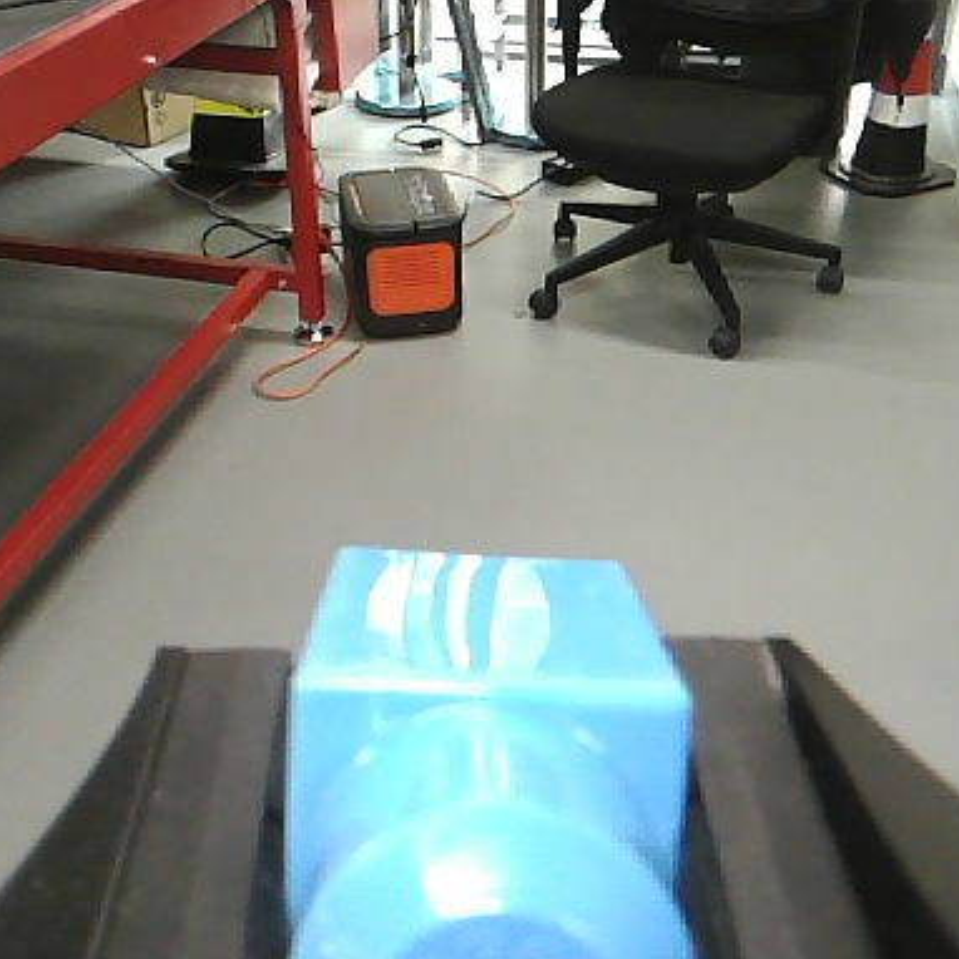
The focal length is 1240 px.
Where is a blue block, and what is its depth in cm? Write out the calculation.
Position in the image: (495, 704)
Opposite edges: (287, 794), (684, 794)
Size in the image = 684 − 287 = 397 px
Real size ≈ 2.9 cm
Depth = focal length × real size / size in the image = 1240 × 2.9 / 397 = 9.1 cm
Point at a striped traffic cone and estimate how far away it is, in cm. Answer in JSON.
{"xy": [889, 164], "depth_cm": 300.3}
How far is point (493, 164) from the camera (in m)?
3.238
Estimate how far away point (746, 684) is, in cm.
10.2
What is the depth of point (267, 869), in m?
0.086
